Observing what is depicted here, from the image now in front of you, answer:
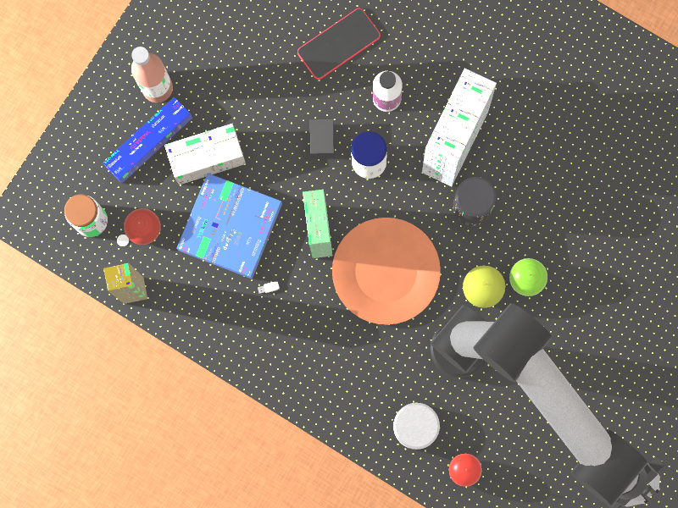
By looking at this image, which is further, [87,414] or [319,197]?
[87,414]

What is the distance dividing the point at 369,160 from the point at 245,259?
30.4 cm

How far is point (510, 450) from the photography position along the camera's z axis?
2.977 m

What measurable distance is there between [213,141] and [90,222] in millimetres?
275

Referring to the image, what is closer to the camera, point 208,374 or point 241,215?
point 241,215

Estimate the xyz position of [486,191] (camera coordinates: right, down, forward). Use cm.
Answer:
(27.1, -11.4, 294.1)

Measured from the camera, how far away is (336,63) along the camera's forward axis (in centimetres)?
308.9

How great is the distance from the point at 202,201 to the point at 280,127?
0.691 ft

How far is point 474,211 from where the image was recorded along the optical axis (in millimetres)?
2936

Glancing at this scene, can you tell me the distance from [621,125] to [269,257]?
28.34 inches

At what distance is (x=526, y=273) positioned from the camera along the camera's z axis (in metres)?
2.962

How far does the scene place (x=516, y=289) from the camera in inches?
117.41

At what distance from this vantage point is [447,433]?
9.792ft

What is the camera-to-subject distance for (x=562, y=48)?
3092mm

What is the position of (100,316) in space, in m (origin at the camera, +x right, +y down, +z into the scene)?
(-0.572, 0.149, 3.840)

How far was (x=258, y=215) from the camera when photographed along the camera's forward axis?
3.024m

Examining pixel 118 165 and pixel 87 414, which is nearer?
pixel 118 165
